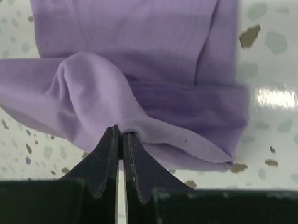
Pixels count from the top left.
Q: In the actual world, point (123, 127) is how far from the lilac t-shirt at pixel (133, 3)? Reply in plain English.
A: Somewhere around 167 mm.
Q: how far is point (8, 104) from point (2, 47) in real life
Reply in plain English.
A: 206 mm
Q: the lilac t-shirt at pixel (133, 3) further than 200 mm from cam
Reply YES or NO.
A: YES.
